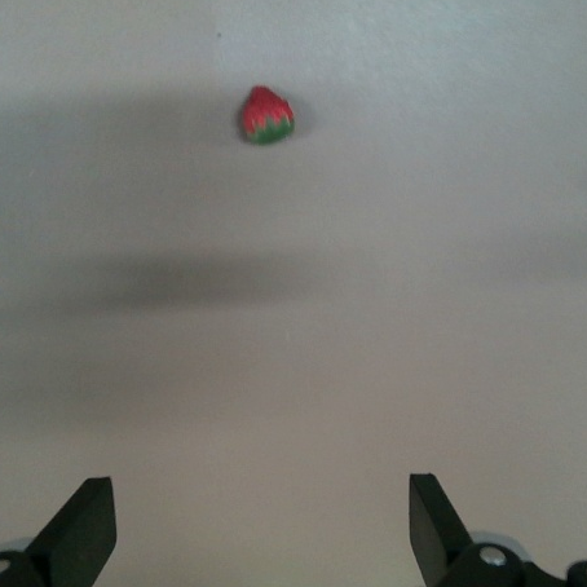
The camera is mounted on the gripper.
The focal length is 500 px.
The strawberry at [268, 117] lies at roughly 313 mm from the camera.
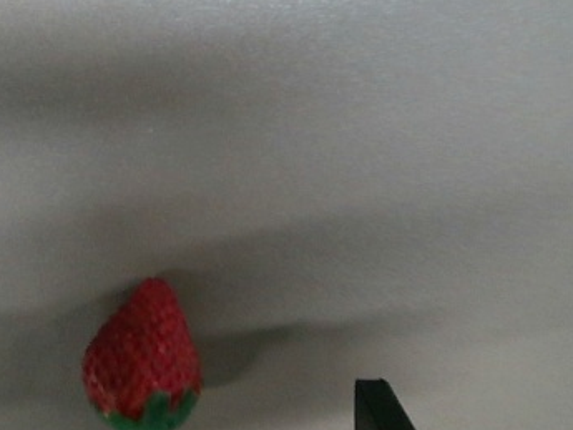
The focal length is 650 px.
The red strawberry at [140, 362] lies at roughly 162 mm from the camera.
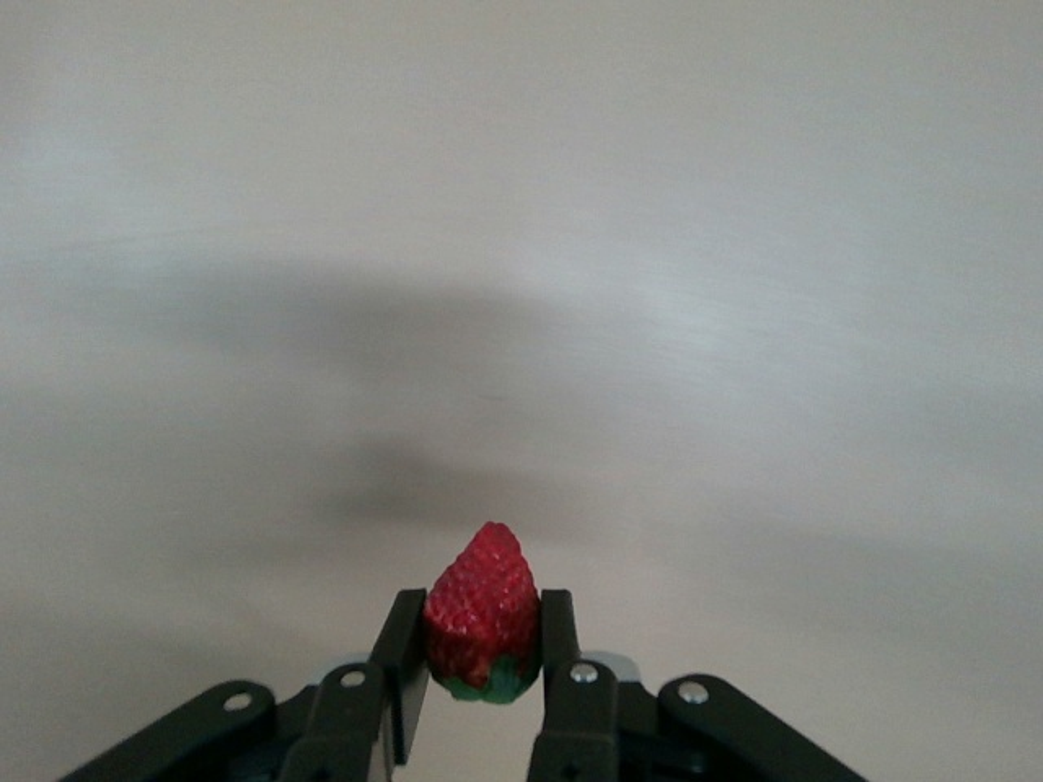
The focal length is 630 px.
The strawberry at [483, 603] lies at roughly 144 mm from the camera.
